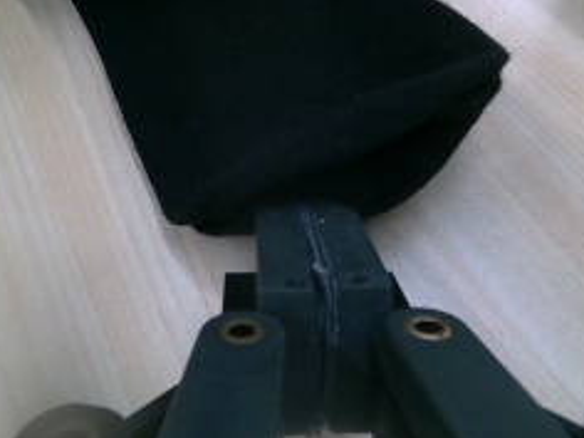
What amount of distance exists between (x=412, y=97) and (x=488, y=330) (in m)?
0.050

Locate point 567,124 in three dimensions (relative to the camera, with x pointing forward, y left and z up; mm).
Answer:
(133, -66, 23)

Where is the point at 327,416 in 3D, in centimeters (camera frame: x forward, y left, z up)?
(6.9, -0.4, -2.5)

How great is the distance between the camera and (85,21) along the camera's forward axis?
0.150 m

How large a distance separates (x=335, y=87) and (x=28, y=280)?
3.18 inches

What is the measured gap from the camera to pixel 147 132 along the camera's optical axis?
124mm

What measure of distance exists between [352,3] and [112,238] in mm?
83

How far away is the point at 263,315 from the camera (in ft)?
0.205

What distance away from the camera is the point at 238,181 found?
0.094 metres

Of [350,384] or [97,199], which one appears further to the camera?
[97,199]

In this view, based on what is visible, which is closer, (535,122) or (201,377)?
(201,377)

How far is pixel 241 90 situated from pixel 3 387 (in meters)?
0.081

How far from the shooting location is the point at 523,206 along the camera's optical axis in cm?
12.3

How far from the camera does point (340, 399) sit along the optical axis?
0.068m

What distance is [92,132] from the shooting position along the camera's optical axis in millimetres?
134

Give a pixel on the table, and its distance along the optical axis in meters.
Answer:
(38,223), 0.122 meters

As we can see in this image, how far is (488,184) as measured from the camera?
0.126 metres

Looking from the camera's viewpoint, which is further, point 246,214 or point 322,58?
point 322,58
